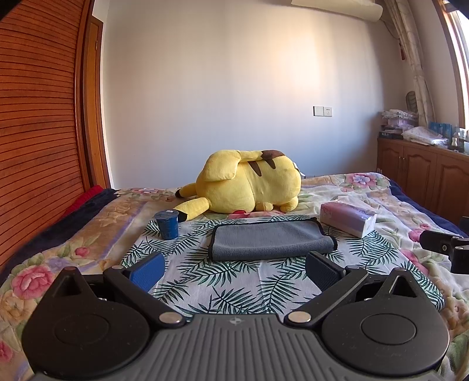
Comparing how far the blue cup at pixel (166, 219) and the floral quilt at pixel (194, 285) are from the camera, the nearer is the floral quilt.
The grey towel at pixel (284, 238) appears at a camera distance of 0.536 meters.
